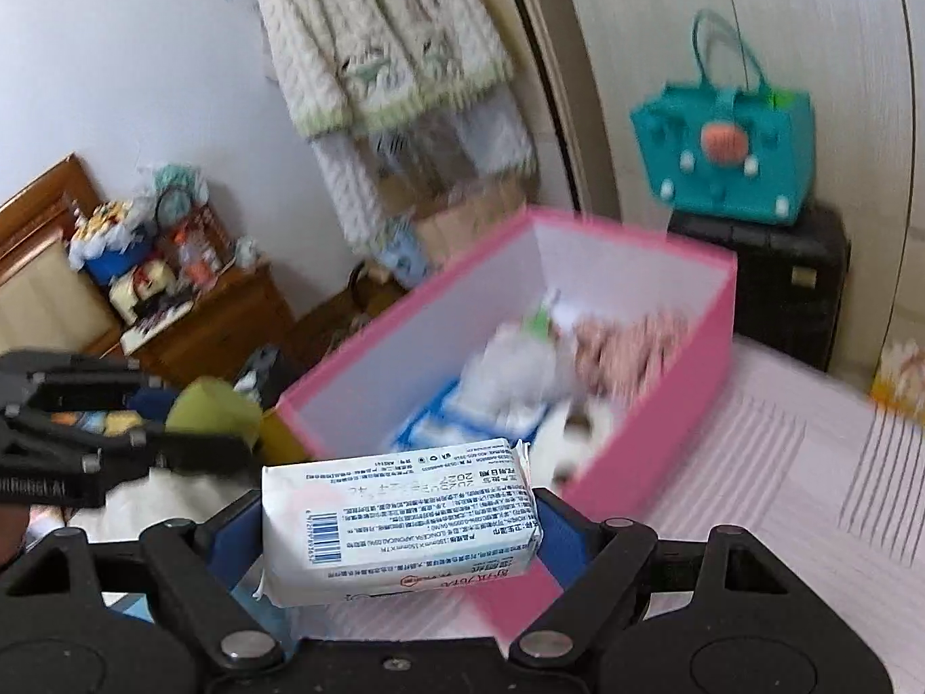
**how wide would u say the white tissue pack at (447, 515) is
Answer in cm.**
3.8

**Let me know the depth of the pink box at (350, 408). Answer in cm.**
38.9

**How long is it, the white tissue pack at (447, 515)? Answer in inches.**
2.9

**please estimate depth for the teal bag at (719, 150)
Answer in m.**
0.622

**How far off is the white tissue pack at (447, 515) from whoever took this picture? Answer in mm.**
129

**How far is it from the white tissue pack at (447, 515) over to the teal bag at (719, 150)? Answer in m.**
0.816

